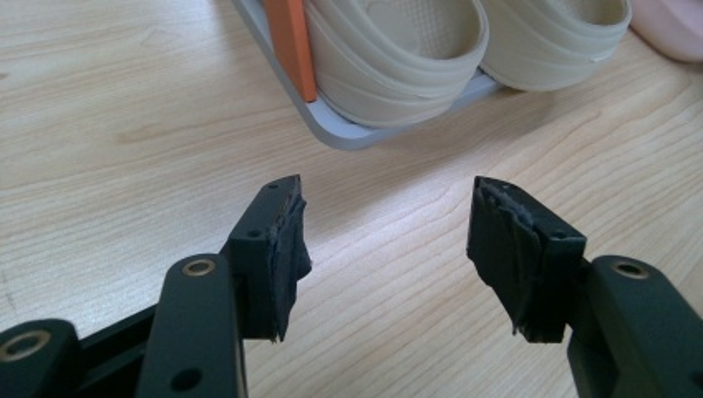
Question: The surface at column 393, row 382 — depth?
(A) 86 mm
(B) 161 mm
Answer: B

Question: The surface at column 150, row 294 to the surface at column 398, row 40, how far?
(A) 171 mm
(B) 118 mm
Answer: A

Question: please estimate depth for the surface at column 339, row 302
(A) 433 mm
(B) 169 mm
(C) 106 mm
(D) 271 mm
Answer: B

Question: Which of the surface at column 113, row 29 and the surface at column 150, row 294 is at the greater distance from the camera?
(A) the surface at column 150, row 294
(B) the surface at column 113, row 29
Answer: B

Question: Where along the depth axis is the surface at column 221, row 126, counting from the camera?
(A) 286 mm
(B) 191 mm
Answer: B

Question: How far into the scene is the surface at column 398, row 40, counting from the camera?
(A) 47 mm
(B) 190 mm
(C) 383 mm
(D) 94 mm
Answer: B

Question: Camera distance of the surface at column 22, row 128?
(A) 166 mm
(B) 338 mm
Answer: A

